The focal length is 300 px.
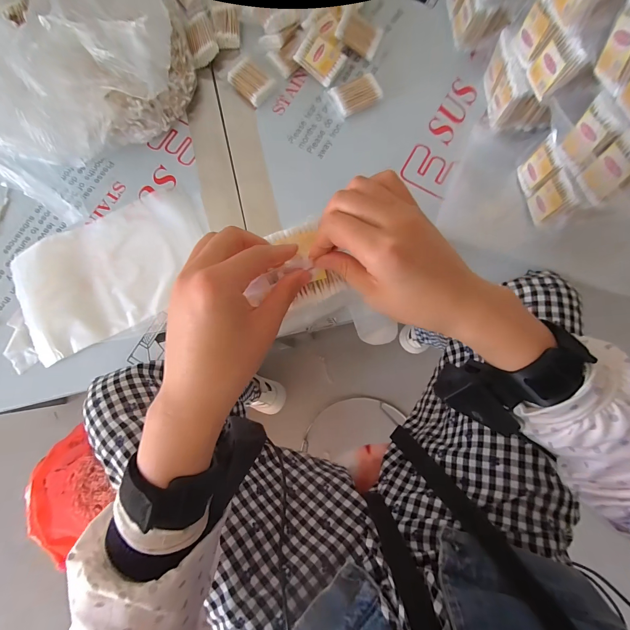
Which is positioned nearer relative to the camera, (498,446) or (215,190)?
(498,446)

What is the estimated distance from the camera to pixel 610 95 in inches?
12.61

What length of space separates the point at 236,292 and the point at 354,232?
0.08 metres

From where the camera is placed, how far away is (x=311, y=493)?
0.39 m

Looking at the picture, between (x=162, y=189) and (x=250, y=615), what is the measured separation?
58.0 cm

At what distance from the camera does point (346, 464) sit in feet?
1.45

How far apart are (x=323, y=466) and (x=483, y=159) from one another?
0.53 m

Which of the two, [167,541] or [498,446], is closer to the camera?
[167,541]

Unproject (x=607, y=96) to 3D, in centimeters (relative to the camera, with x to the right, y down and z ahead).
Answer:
(31.6, -23.6, 32.3)

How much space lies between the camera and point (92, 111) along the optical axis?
421 mm

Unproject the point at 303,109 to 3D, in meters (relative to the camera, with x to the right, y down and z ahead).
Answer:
(-0.020, -0.350, 0.508)

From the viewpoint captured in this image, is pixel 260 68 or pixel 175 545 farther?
pixel 260 68

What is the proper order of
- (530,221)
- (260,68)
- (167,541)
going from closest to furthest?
(167,541), (530,221), (260,68)

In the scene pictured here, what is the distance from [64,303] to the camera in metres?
0.47

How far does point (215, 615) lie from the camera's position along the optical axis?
0.31m

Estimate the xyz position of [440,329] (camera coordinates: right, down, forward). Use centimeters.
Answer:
(8.7, 1.0, 20.7)

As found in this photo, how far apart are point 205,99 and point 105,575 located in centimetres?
64.0

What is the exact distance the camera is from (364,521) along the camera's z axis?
0.36 meters

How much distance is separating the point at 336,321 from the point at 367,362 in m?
0.48

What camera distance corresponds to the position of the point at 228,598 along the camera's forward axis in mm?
302

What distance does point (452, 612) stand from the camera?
0.26m

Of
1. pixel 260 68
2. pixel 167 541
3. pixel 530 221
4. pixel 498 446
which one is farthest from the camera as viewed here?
pixel 260 68

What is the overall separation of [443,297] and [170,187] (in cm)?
49.0
